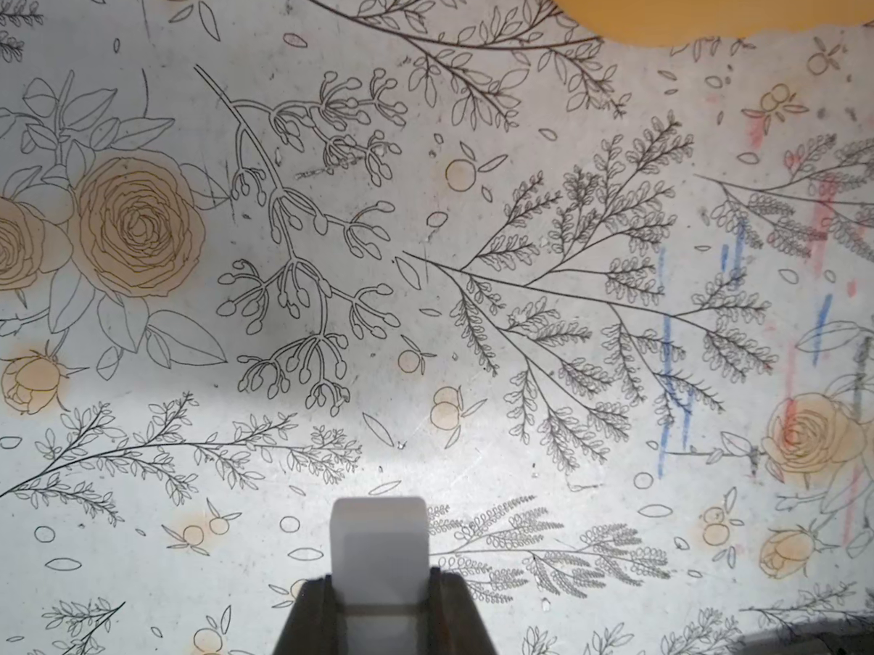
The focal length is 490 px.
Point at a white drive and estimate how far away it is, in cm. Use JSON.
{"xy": [378, 536], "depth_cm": 8.6}
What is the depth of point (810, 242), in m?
0.15
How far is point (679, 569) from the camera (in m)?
0.17
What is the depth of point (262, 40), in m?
0.14
